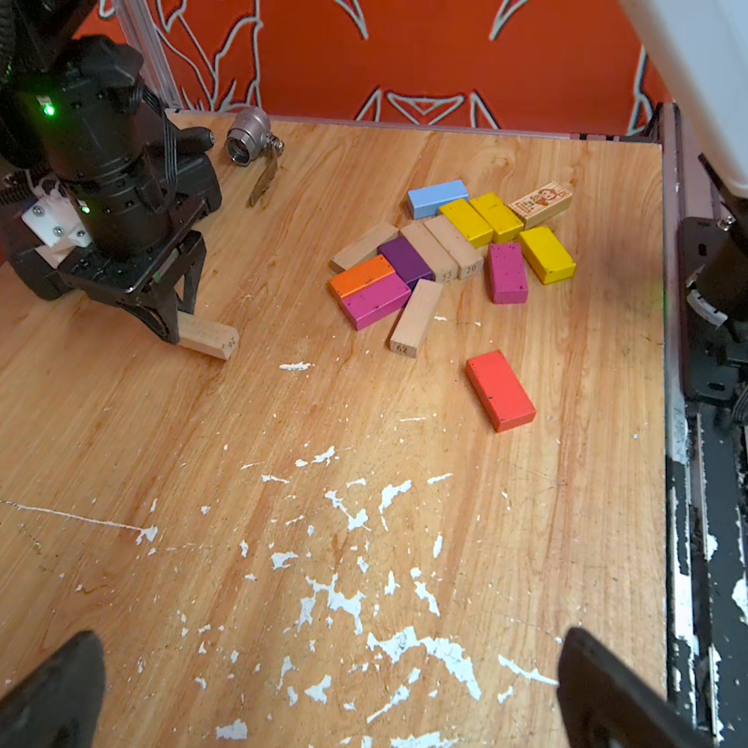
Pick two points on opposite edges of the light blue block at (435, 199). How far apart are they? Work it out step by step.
Real size ≈ 6.6 cm
Edges: (408, 206), (468, 192)
Size in pixels = √((468 − 408)² + (206 − 192)²) = 62 px
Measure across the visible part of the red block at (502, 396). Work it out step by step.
Real size ≈ 6.2 cm
Edges: (480, 356), (519, 426)
Size in pixels = √((519 − 480)² + (426 − 356)²) = 80 px
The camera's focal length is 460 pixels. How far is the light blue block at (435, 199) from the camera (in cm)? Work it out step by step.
Distance from the camera = focal length × real size ÷ size in pixels = 460 × 6.6 ÷ 62 = 49.0 cm
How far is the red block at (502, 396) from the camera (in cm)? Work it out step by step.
Distance from the camera = focal length × real size ÷ size in pixels = 460 × 6.2 ÷ 80 = 35.6 cm
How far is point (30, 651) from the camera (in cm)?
31.5
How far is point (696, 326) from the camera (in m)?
0.377
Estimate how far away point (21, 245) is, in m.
0.462
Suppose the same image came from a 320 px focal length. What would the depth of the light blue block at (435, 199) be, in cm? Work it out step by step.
Distance from the camera = focal length × real size ÷ size in pixels = 320 × 6.6 ÷ 62 = 34.1 cm
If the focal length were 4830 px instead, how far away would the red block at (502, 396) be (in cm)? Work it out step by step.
Distance from the camera = focal length × real size ÷ size in pixels = 4830 × 6.2 ÷ 80 = 374.3 cm
